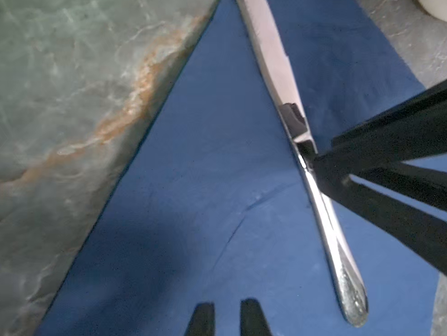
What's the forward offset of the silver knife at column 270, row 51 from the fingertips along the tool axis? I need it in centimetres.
About 7.6 centimetres.

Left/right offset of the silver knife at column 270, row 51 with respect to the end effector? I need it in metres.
0.023 metres right, more or less.

